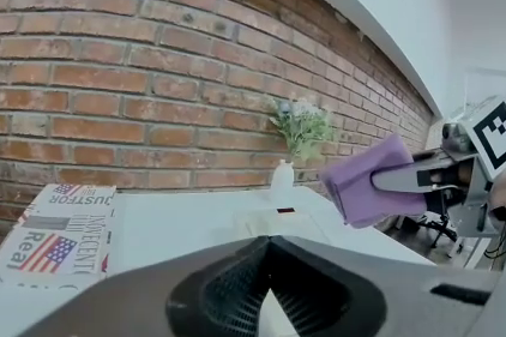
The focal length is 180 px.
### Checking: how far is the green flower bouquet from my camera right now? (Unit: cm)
I'd estimate 49.6 cm.

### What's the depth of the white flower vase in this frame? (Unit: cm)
The white flower vase sits about 50.2 cm away.

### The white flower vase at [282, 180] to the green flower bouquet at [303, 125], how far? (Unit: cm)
It's about 16.6 cm.

